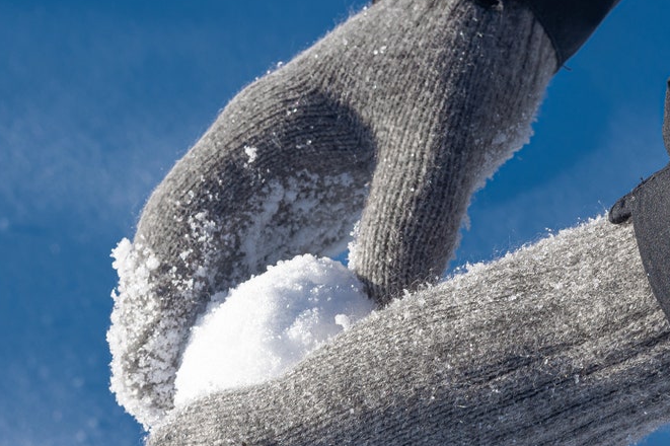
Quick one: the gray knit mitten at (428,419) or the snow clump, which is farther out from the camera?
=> snow clump
